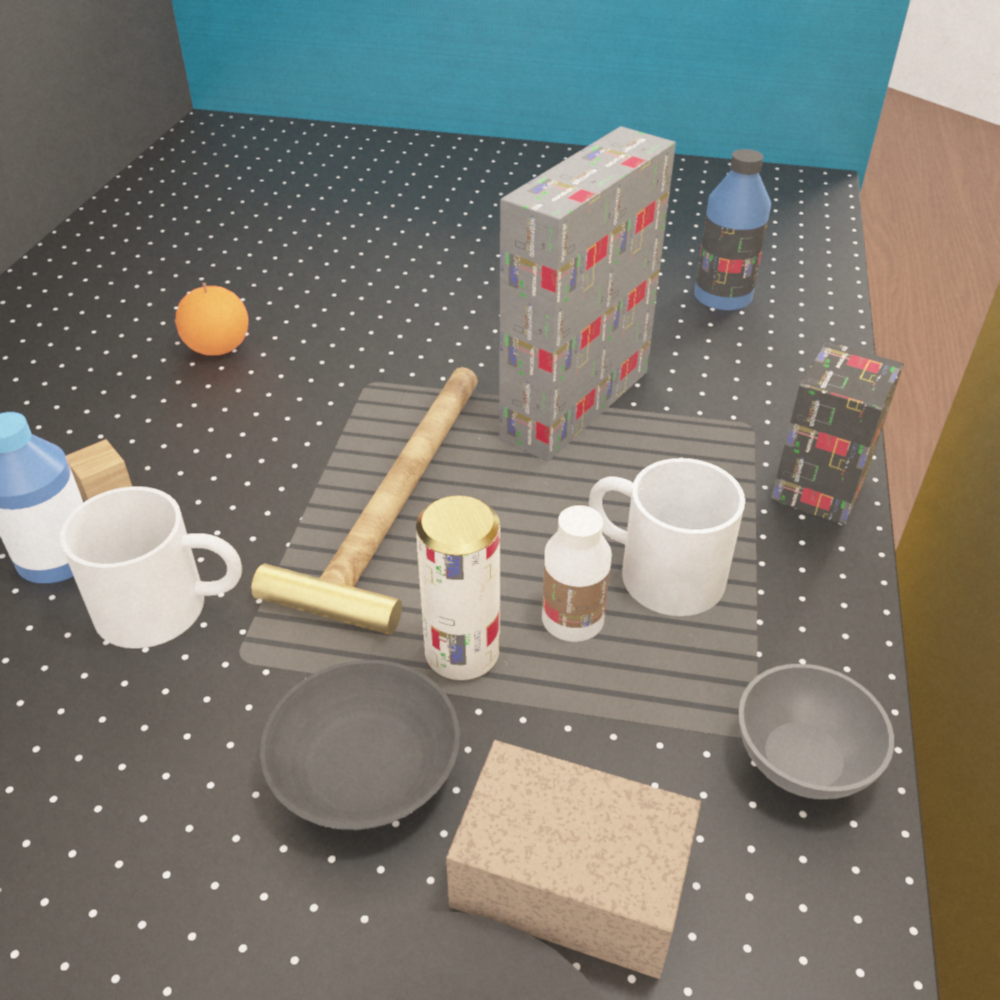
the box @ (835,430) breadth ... 66 millimeters
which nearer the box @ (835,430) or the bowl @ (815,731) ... the bowl
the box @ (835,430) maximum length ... 136 millimeters
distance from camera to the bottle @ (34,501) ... 722 millimeters
